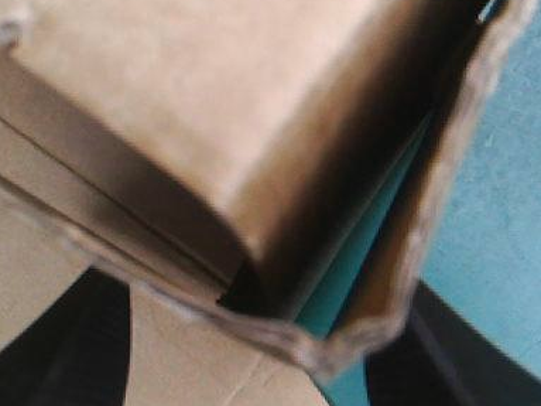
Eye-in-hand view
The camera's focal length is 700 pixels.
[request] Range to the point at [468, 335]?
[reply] roughly 9.7 cm
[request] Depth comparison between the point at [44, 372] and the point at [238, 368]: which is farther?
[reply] the point at [238, 368]
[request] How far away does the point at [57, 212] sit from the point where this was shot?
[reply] roughly 26.5 cm
